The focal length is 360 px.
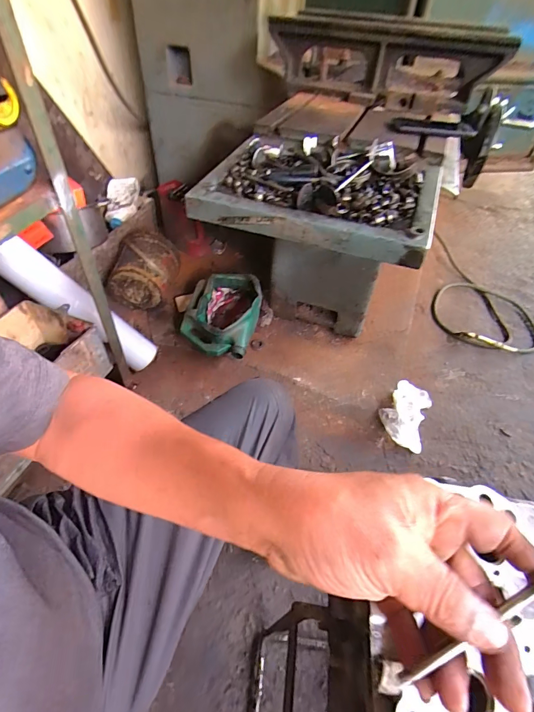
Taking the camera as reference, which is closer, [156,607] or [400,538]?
[400,538]

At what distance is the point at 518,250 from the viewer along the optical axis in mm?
1804

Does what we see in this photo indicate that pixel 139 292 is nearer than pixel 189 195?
No

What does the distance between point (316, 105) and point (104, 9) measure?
36.46 inches

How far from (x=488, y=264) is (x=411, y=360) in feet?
2.858

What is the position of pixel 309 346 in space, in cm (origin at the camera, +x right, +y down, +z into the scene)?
(14.2, -3.0, 119.3)

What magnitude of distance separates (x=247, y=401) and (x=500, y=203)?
7.991ft

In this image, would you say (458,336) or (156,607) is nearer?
(156,607)

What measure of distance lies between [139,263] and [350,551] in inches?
44.90

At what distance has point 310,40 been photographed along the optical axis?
94.9 centimetres

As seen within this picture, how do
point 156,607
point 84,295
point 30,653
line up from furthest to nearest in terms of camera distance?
point 84,295 → point 156,607 → point 30,653

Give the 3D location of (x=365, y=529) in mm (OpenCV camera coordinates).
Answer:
(45, 79, 164)

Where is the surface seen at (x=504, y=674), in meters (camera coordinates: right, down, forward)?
(0.101, 0.136, 0.153)

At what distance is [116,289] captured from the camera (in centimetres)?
119.0

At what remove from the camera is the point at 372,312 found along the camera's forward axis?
1292mm

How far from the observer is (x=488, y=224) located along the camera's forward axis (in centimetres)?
199.8

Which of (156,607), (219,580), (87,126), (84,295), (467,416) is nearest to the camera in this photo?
(156,607)

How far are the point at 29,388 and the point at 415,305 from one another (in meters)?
1.383

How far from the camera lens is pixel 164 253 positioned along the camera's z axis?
1.207m

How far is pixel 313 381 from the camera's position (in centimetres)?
109.6

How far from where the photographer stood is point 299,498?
178 millimetres

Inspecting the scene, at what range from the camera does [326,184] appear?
601mm

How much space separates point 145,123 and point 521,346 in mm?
1674
